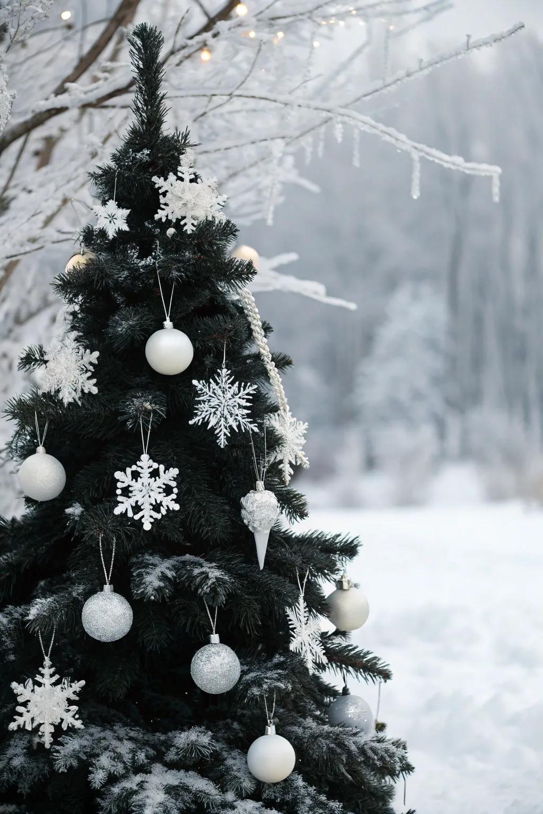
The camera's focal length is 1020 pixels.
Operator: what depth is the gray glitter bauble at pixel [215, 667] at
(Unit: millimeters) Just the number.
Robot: 1273
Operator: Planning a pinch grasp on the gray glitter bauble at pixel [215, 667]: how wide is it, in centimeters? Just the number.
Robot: 6.2
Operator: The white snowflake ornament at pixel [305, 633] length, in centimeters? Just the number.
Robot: 12.2
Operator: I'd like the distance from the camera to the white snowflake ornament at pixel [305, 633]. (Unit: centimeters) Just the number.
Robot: 135.5
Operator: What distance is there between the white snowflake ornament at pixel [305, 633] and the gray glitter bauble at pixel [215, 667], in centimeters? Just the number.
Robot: 14.4
